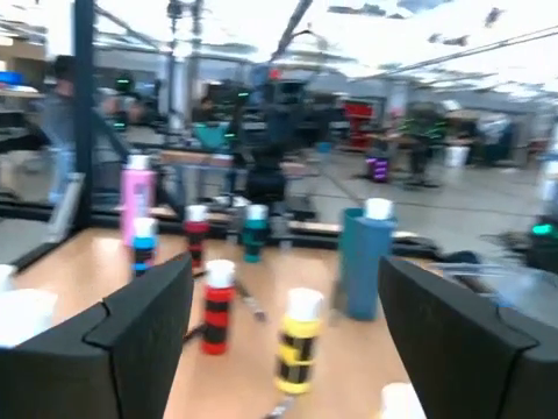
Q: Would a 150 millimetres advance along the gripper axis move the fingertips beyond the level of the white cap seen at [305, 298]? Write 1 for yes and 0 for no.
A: 0
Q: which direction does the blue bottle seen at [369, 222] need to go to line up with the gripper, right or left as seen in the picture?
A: left
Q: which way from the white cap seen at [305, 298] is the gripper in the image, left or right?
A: left
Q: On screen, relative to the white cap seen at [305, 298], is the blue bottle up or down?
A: up
